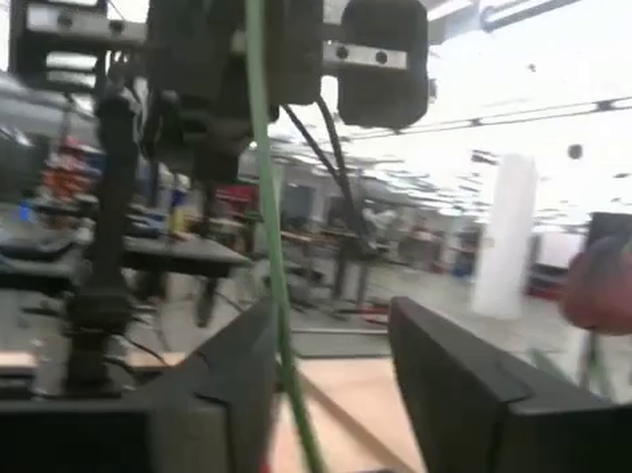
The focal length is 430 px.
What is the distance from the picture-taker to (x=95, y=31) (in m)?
0.179

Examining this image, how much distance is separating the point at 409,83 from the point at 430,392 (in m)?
0.179

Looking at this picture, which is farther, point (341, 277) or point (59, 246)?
point (341, 277)

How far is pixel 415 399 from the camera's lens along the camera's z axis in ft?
0.293

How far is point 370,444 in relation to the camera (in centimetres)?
31.5

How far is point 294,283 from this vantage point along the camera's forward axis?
5.090 meters

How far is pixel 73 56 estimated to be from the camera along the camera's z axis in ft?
0.605

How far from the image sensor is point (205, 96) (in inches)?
7.23

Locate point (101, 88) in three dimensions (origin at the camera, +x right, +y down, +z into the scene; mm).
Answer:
(-101, -70, 197)

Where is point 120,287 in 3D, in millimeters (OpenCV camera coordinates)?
(-264, 69, 565)

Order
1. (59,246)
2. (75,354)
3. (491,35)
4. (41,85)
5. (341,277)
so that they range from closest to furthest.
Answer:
(41,85) < (75,354) < (59,246) < (491,35) < (341,277)

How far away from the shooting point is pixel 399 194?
17.047 feet

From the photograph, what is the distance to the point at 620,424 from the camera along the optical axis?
4.2cm

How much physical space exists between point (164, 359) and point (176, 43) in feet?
2.104

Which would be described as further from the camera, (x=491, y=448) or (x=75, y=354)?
(x=75, y=354)

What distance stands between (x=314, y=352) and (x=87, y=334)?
9.990 ft

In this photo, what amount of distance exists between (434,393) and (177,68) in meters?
0.160
